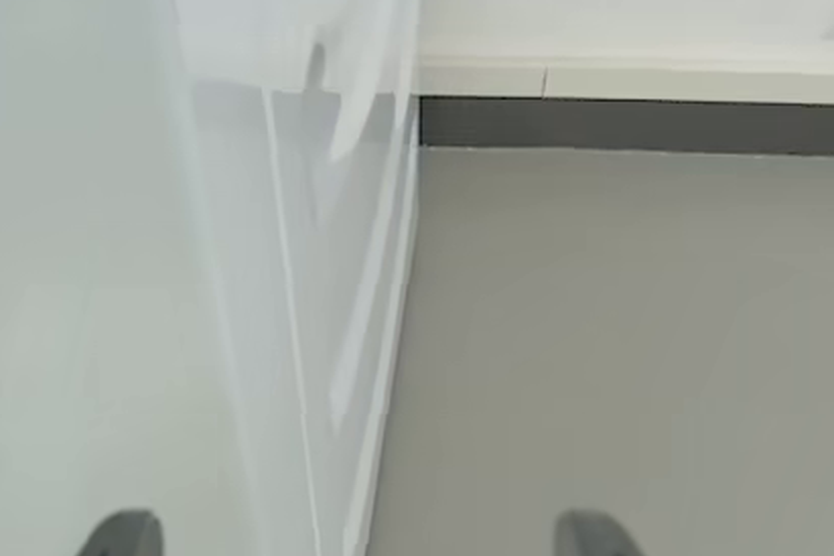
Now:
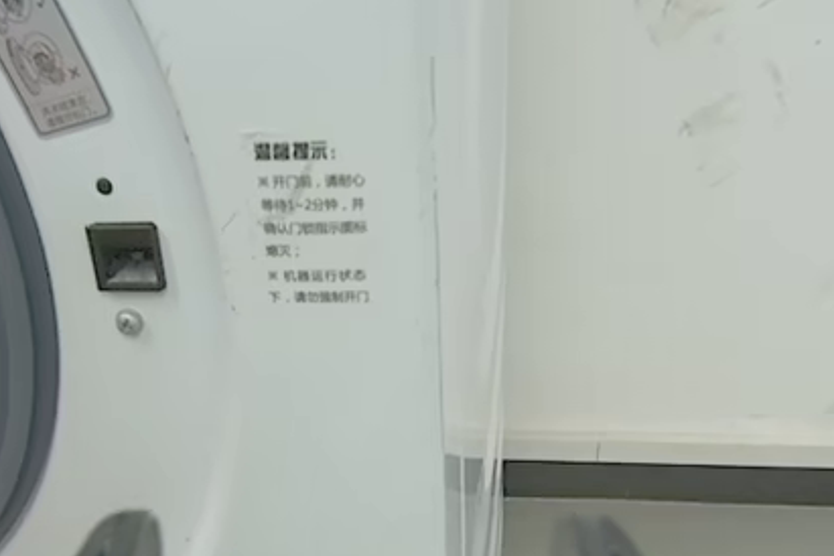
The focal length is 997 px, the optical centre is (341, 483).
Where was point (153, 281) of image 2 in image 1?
out of view
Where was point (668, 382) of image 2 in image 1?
out of view
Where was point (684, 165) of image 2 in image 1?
out of view
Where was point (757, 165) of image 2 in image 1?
out of view
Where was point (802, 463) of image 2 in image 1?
[792, 96]
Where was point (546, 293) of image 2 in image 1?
out of view
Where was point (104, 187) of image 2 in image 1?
out of view
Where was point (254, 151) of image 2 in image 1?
out of view
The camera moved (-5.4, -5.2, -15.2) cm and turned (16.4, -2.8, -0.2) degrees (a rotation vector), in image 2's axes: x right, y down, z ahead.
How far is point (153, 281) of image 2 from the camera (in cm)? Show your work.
In image 1: out of view, so can't triangulate
Depth by eye ≈ 31.7 cm
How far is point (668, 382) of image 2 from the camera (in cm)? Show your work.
In image 1: out of view, so can't triangulate
Depth by eye ≈ 93.2 cm
